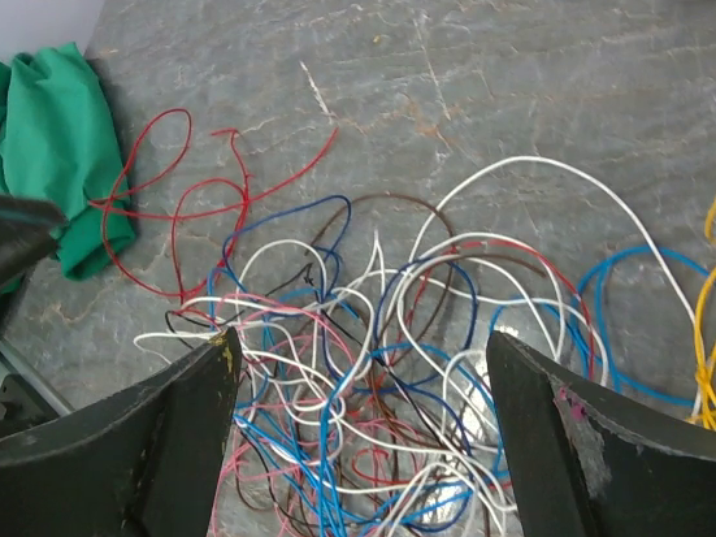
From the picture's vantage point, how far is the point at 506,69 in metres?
0.290

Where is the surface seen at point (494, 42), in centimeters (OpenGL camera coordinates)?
(8.1, 13.4, -29.8)

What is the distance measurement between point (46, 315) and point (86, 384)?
0.107 metres

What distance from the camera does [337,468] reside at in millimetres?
286

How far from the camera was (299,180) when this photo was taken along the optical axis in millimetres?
358

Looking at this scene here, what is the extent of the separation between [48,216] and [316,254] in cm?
14.8

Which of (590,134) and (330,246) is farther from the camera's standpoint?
(330,246)

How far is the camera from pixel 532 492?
0.110 meters

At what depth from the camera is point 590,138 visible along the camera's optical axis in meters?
0.255

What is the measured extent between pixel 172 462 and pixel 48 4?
2.290 feet

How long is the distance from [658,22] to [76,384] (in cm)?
49.9

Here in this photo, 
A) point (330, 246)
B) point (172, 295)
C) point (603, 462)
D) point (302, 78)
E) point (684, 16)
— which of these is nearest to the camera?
point (603, 462)

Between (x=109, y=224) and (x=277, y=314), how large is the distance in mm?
198

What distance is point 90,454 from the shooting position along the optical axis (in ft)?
0.231

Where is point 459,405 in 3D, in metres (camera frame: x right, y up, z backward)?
(0.052, -0.070, -0.258)

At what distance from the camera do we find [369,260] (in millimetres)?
311

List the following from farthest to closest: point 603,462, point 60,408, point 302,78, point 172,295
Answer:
point 60,408 → point 172,295 → point 302,78 → point 603,462

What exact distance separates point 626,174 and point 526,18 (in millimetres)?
114

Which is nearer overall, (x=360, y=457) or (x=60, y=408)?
(x=360, y=457)

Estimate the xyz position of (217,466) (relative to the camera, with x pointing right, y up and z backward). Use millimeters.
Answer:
(-35, -49, -126)

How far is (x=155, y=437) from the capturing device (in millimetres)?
90

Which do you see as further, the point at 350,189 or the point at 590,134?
the point at 350,189

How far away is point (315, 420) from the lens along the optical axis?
0.302 metres
